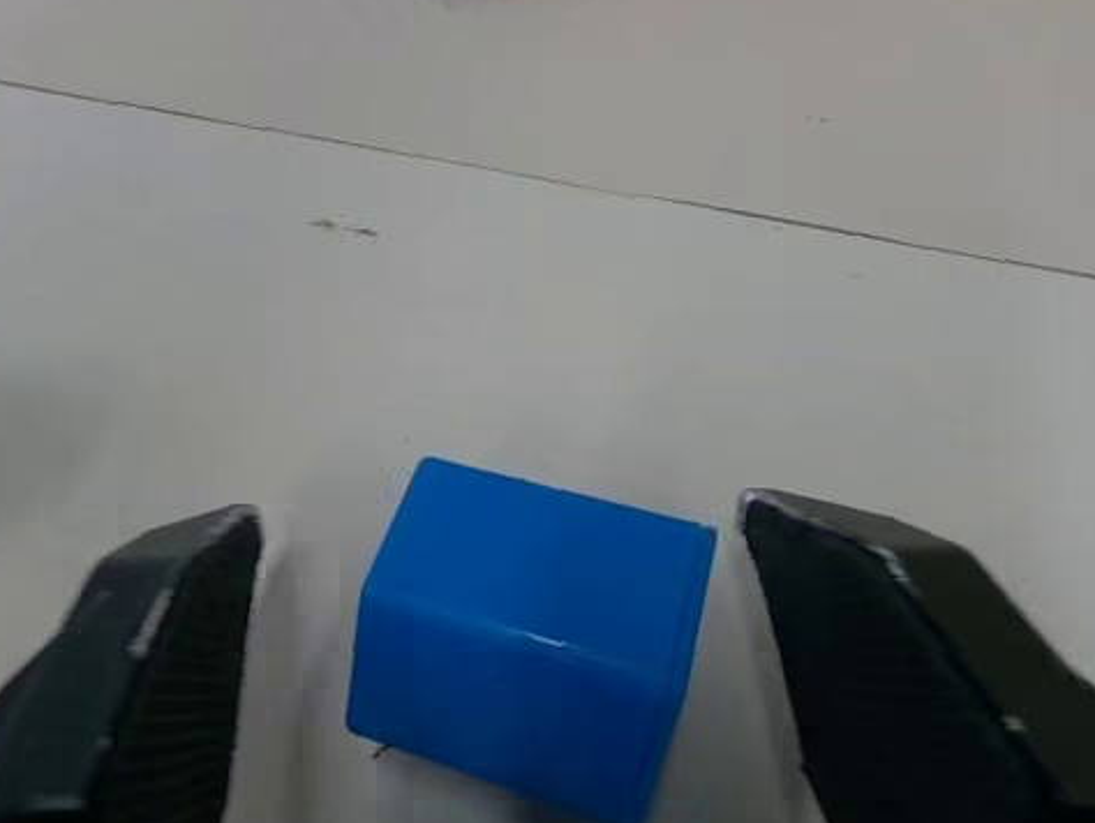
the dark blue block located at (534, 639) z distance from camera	8.0 centimeters.
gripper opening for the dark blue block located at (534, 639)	3.0 centimeters.
